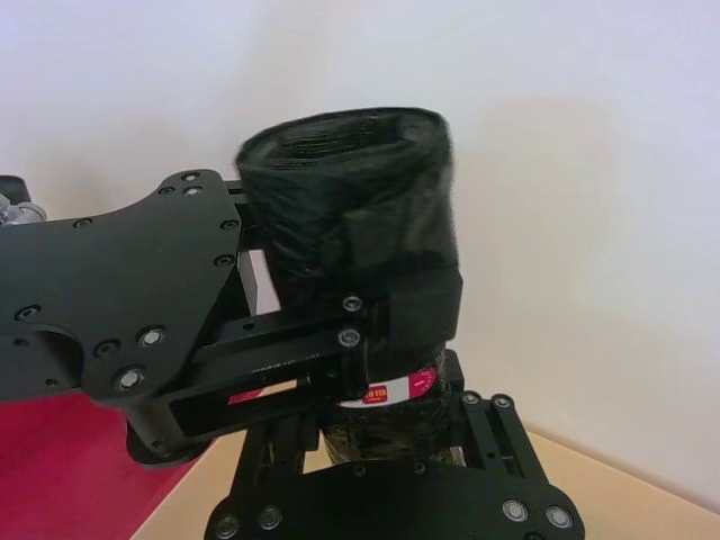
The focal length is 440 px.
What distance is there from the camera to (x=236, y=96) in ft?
0.943

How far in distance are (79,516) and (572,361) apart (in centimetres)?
35.0

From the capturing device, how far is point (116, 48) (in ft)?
1.047

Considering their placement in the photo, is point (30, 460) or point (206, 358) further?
point (30, 460)

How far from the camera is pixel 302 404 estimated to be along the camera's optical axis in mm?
102

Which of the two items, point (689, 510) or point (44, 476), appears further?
point (44, 476)

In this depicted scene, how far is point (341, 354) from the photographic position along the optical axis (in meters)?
0.092

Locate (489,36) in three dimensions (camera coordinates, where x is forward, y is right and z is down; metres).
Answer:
(0.193, 0.056, -0.103)

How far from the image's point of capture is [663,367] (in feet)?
0.769

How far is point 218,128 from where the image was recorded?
0.311 meters

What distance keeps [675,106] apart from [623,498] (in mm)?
234

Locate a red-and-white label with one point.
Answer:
(389, 392)

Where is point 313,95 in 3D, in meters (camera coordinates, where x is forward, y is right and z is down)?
(0.257, -0.028, -0.102)

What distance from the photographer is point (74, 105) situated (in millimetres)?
375

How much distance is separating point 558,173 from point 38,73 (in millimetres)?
423

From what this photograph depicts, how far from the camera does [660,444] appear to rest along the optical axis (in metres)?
0.262

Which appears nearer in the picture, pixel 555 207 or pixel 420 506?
pixel 420 506

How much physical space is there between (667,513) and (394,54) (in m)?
0.307
